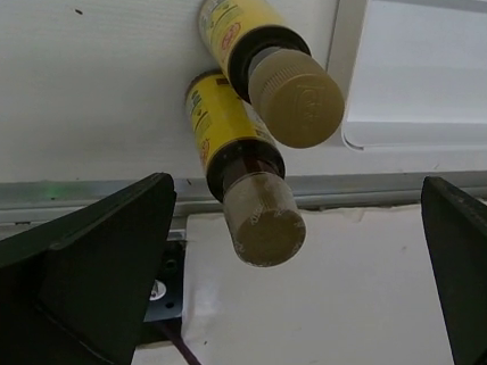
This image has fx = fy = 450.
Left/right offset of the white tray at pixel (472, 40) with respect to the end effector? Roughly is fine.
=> Close to 13 cm to the right.
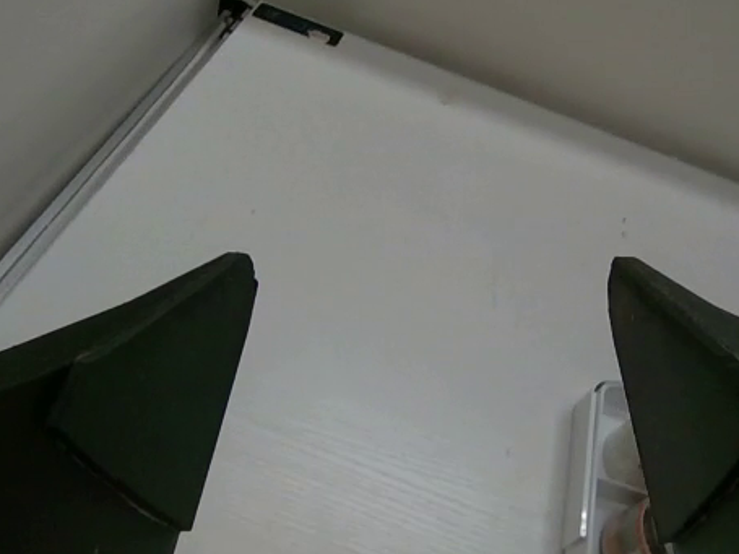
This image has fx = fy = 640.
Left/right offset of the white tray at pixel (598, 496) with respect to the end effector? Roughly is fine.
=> Close to 12 cm to the right.
